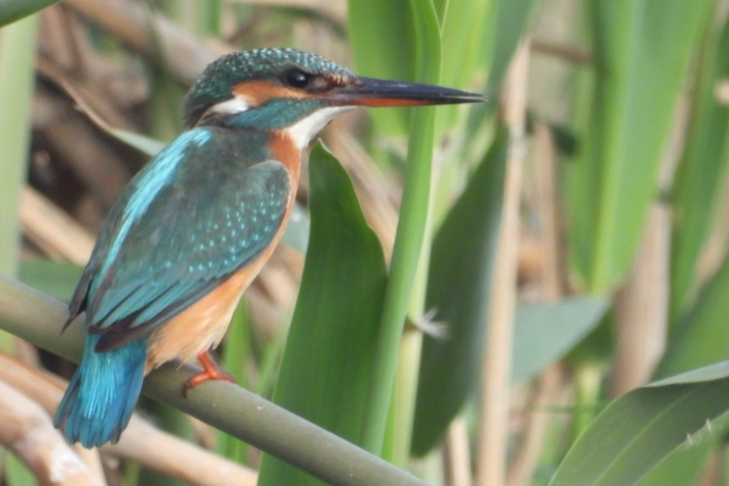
Give the depth of the broad green blade at (460, 298) relative to the camera. Use mm. Around 463 mm.
Give the depth of the kingfisher relative to the camera. Use mm. Around 425 mm.
How far from the kingfisher at (206, 223) is the broad green blade at (460, 298)? Use mm. Around 82 mm.
